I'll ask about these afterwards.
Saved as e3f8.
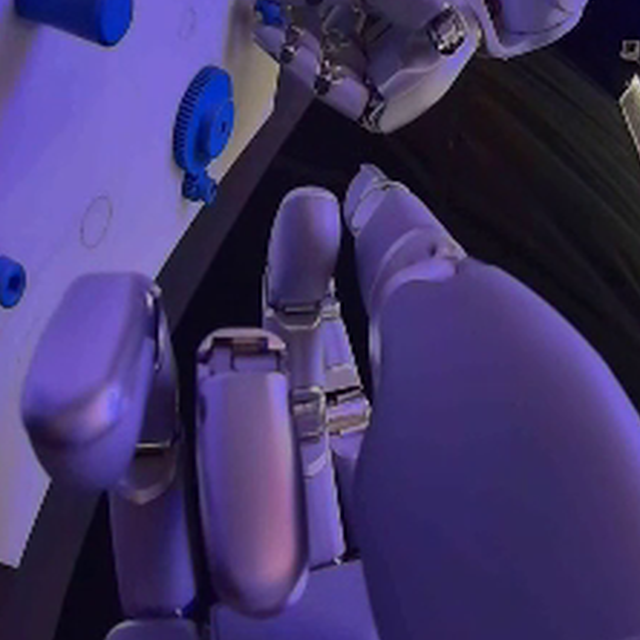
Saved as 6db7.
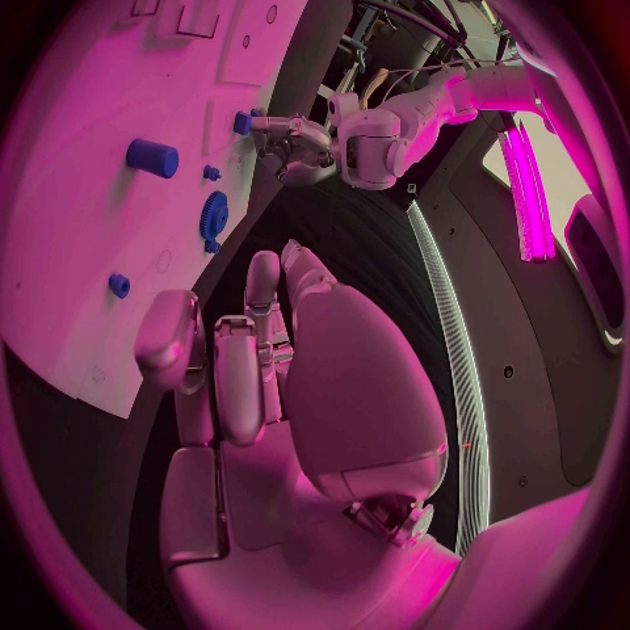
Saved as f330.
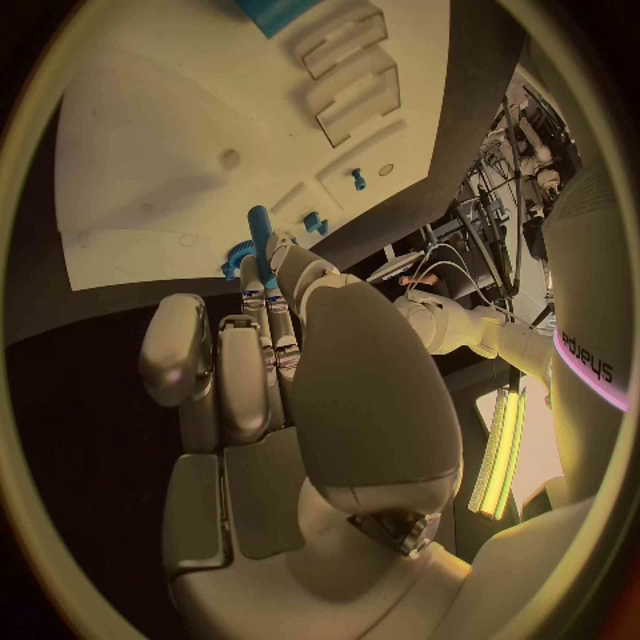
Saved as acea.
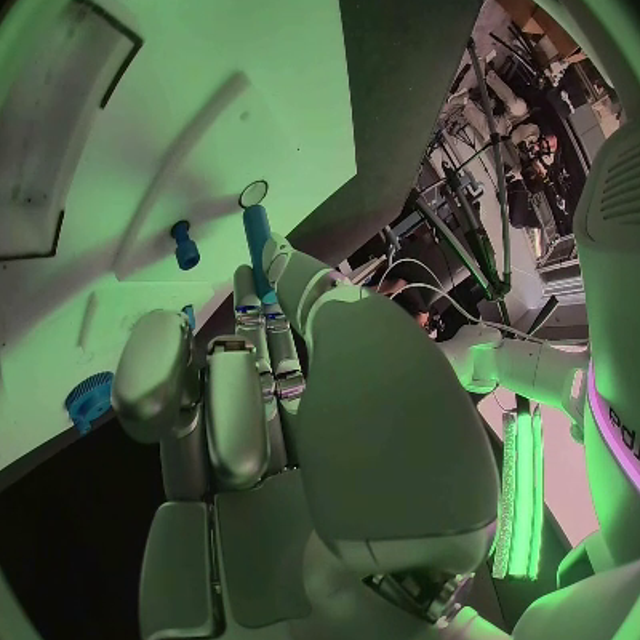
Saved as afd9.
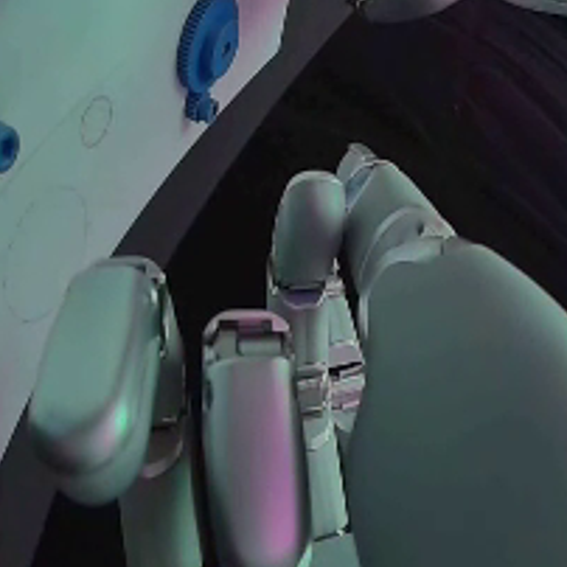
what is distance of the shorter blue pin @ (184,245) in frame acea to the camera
10.2 cm.
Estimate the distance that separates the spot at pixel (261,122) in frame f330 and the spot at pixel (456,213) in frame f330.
About 67.9 cm.
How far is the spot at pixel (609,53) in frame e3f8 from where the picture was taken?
It's 174.8 cm away.
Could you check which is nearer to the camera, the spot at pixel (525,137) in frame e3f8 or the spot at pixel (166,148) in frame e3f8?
That would be the spot at pixel (166,148) in frame e3f8.
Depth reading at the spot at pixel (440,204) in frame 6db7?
The depth is 167.8 cm.
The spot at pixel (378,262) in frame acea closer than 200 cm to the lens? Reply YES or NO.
YES
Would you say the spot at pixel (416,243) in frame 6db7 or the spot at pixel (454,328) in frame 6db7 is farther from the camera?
The spot at pixel (416,243) in frame 6db7 is the farther one.
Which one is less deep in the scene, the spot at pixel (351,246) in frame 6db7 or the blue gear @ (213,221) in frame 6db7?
The blue gear @ (213,221) in frame 6db7 is nearer.
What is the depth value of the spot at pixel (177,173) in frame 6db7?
About 12.5 cm from the camera.
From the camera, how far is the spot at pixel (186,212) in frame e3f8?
I'd say 30.6 cm.
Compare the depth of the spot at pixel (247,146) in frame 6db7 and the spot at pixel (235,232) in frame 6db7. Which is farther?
the spot at pixel (235,232) in frame 6db7
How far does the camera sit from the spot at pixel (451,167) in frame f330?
Depth: 23.9 cm.
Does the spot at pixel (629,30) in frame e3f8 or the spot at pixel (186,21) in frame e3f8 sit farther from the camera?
I'd go with the spot at pixel (629,30) in frame e3f8.
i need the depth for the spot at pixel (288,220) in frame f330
Around 23.6 cm.
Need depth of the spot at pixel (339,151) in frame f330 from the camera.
Approximately 15.8 cm.
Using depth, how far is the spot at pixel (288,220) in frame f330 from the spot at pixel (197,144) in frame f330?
It's about 15.3 cm.
